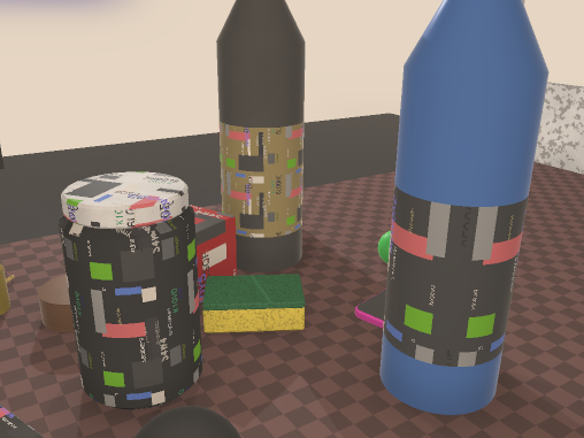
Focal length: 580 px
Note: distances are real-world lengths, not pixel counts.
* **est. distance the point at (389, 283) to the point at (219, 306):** 0.157m
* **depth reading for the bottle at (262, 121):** 0.565m
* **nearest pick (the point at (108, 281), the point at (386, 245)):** the point at (108, 281)
